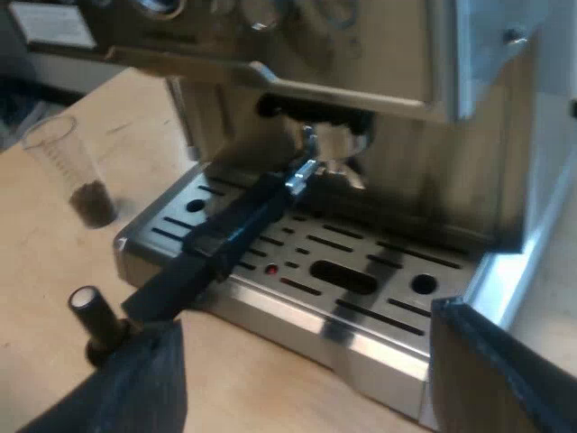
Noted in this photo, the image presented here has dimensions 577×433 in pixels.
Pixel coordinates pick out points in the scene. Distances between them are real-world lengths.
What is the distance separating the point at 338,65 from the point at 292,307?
0.205 meters

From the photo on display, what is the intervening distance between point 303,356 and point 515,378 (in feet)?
1.156

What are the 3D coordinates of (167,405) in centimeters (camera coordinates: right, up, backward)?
(-2.5, -3.4, -10.5)

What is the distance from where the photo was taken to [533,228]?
1.339 feet

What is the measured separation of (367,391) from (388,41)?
0.247 meters

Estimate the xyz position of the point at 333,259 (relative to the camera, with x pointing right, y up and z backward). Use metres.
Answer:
(0.028, -0.025, -0.420)

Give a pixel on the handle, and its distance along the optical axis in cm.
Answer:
[225, 229], 30.6 cm

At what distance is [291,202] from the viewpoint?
335 mm

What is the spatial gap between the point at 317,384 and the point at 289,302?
6.5 centimetres

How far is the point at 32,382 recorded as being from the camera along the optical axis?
1.494 ft

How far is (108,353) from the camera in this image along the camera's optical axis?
44.4 cm

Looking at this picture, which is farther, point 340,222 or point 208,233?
point 340,222

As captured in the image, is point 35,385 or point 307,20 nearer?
point 307,20

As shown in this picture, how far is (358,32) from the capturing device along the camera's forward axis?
0.222 meters

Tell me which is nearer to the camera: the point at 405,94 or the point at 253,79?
the point at 405,94

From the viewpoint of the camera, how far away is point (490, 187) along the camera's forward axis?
38.1 cm

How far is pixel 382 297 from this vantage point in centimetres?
38.5

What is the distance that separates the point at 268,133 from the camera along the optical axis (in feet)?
1.531
